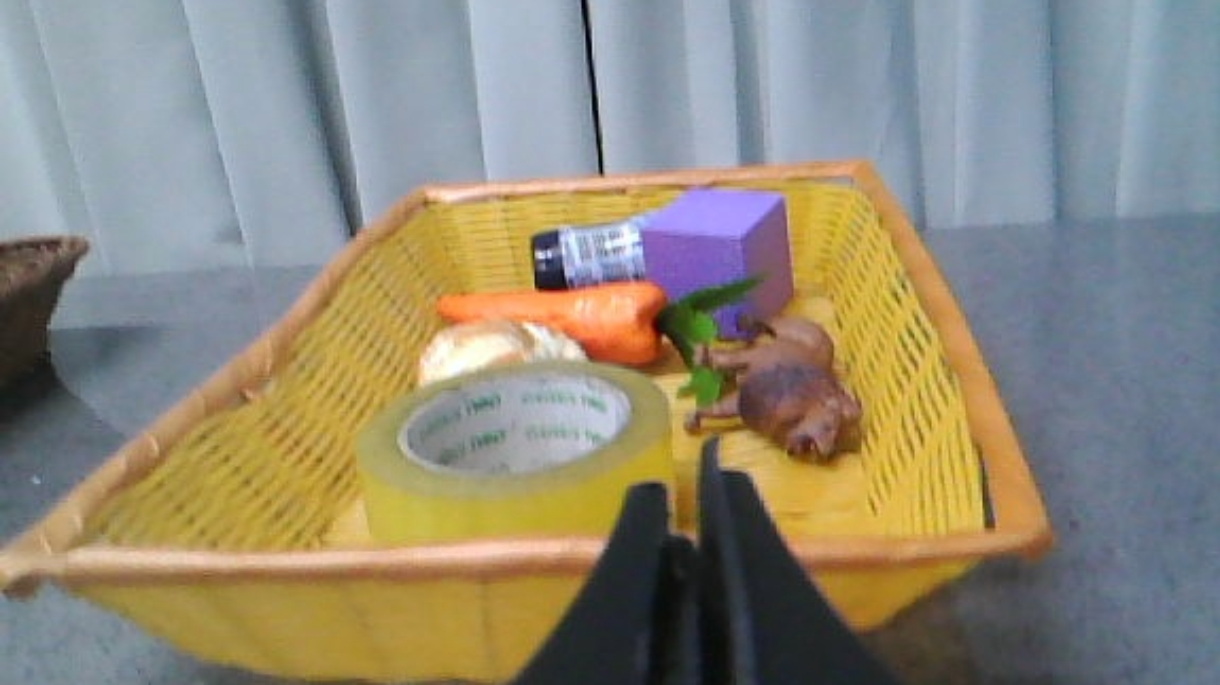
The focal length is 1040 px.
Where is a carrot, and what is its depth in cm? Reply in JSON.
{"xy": [610, 317], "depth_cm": 52.4}
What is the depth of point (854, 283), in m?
0.557
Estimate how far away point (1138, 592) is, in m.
0.346
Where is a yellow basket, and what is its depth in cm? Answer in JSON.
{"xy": [219, 531], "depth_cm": 35.8}
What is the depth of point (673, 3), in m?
0.756
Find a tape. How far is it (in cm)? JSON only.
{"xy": [525, 446], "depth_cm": 42.0}
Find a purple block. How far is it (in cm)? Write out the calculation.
Position in the image: (709, 238)
Edge pixels: (646, 262), (790, 262)
Span in the image = 790 - 646 = 144 px
Actual span ≈ 8.1 cm
Distance from the camera = focal length · actual span / span in the image = 1040 · 8.1 / 144 = 58.5 cm
